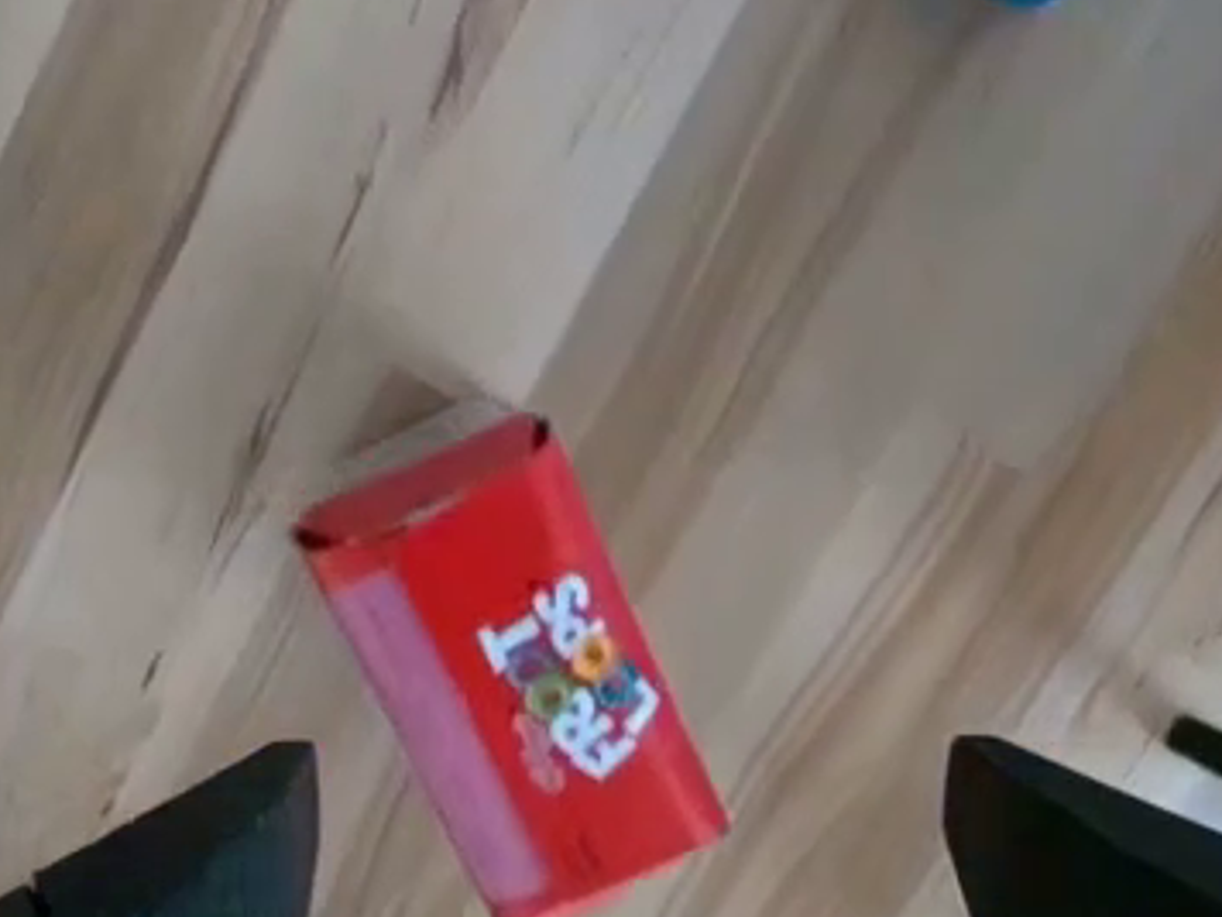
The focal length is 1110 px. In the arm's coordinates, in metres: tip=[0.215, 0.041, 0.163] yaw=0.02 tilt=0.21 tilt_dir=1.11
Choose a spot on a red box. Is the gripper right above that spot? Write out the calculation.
Red box: pixel (454, 551)
Where the gripper would land: (577, 659)
Offset right in the picture ≈ -0.018 m
Offset up in the picture ≈ 0.016 m
Picture right, in the arm's axes = (cos(yaw), sin(yaw)) = (cos(0.02), sin(0.02)) = (1.000, 0.020)
Picture up, in the arm's axes = (-sin(yaw), cos(yaw)) = (-0.020, 1.000)
Move = offset right × picture right + offset up × picture up = -0.018 × (1.000, 0.020) + 0.016 × (-0.020, 1.000) = (-0.018, 0.016) m
Target = tip + move = (0.215, 0.041) + (-0.018, 0.016) = (0.197, 0.057) m
Distance to move = √((-0.018)² + 0.016²) = 0.024 m
Lined up (within 0.02 m)? 0.024 ≥ 0.02, so no
